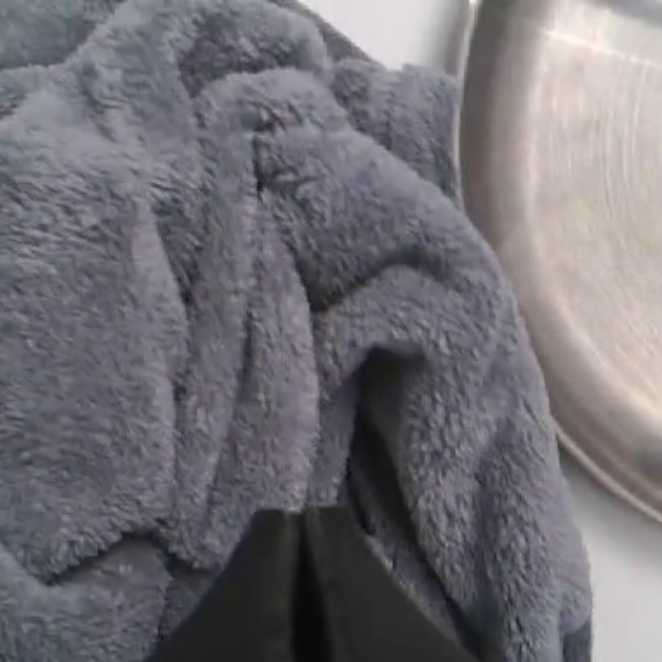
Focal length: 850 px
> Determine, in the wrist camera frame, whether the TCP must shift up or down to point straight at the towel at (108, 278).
up
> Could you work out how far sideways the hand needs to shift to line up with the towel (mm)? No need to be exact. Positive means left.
44
